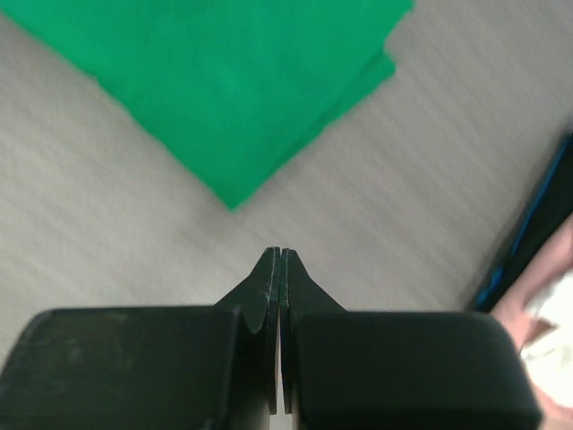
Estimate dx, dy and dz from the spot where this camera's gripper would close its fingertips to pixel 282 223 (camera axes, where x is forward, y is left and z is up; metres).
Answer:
(0.133, 0.002, 0.011)

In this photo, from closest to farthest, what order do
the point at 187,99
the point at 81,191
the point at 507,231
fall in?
the point at 187,99
the point at 81,191
the point at 507,231

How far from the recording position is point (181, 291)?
10.51 inches

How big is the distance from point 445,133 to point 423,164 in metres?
0.037

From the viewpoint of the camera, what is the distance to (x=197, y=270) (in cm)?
26.9

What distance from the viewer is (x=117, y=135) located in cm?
24.8

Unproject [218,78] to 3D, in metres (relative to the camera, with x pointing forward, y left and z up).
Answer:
(0.228, 0.045, 0.089)

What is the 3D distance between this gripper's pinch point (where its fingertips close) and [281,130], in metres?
0.124

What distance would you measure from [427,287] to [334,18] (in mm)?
238

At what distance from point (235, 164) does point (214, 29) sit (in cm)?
8.8

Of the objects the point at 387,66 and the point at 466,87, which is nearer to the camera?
the point at 387,66

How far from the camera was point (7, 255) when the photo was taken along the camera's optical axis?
0.776 ft

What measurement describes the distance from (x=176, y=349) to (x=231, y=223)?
0.798 feet

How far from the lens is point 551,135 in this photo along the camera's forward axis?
0.346 m

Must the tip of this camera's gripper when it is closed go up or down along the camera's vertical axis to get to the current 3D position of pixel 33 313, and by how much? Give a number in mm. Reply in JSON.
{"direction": "down", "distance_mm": 52}

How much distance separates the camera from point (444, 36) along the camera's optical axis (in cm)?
30.9

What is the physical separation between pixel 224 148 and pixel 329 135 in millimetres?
95

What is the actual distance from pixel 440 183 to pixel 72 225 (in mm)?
301

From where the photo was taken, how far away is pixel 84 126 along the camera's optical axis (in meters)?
0.242

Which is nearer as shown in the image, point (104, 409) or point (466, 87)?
point (104, 409)

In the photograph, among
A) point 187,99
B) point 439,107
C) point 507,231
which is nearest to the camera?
point 187,99

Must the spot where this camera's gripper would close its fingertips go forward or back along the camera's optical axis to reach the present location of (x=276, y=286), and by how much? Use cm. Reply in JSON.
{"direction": "back", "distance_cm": 4.9}

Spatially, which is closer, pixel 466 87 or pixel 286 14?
pixel 286 14

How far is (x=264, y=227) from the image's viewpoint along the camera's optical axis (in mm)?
279

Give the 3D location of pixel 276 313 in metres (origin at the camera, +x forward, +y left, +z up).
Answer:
(0.081, 0.003, -0.023)

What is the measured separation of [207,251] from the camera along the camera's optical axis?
270mm

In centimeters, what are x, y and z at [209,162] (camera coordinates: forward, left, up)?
(23.6, 5.2, 3.5)
